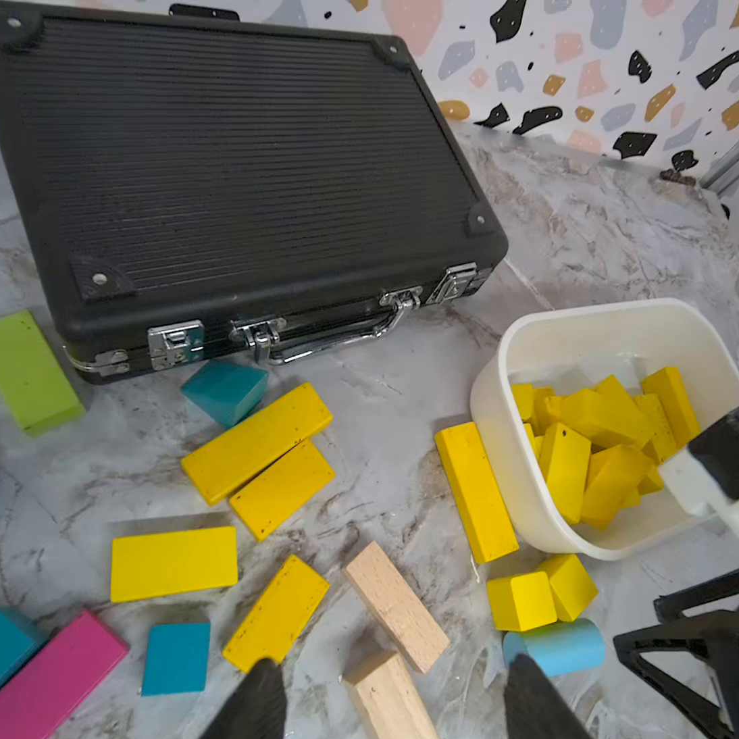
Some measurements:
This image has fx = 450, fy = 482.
Suppose a robot drags the yellow bar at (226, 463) a little to the right. Relative to the image, is that toward the centre or away from the centre?
Toward the centre
Which way should the camera pan to push the yellow bar out of the frame as quickly as possible: left or right?
Right
If you ran np.flipud on the photo, which side would the white bin at (564, 347) appear on, right or left?
Right
